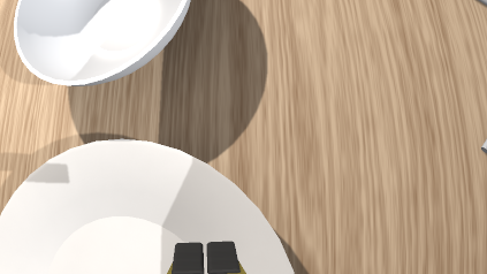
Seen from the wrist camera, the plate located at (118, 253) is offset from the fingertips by 53 mm to the left.
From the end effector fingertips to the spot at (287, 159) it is 112 mm.
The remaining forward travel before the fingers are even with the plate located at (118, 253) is 102 mm.
